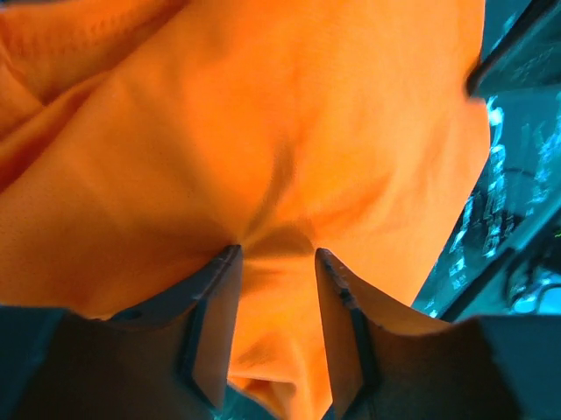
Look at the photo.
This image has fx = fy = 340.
Q: what is distance between the point at (181, 19) and the point at (477, 80)
Report lengths in cm. No need to be exact. Tell me briefly.
A: As the crow flies, the point at (181, 19) to the point at (477, 80) is 17 cm.
Q: what is distance between the point at (450, 89) and the point at (349, 121)
Report lengths in cm. No need to be exact. Tell me briefly.
A: As the crow flies, the point at (450, 89) to the point at (349, 121) is 8 cm.
Q: what is distance between the point at (341, 209) and the point at (502, 108)
Report lengths in cm. No need to be exact. Tell me briefly.
A: As the crow flies, the point at (341, 209) to the point at (502, 108) is 20 cm.
